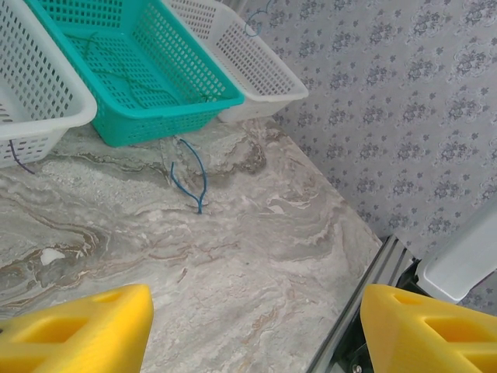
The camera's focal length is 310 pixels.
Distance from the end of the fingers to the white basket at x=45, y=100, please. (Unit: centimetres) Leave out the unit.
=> 40.2
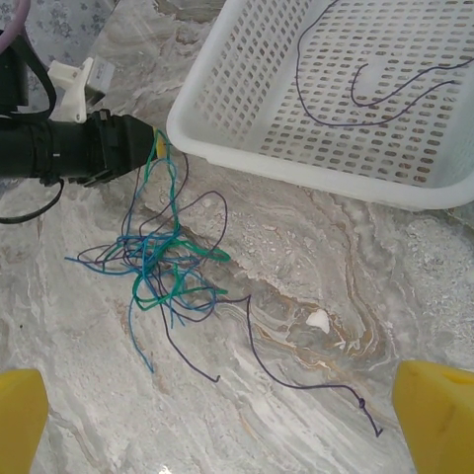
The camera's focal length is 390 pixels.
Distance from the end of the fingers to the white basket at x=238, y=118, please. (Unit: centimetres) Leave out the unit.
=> 35.5
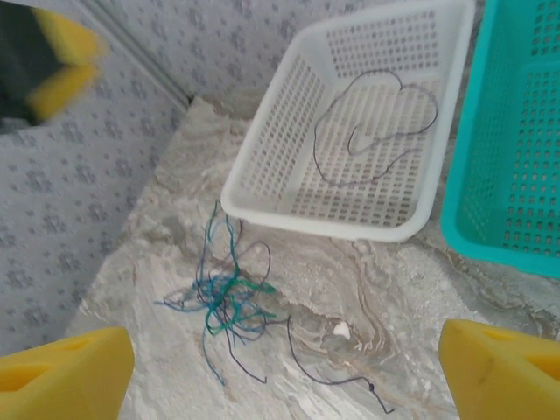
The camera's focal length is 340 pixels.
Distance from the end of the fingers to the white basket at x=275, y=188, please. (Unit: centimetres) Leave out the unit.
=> 42.5
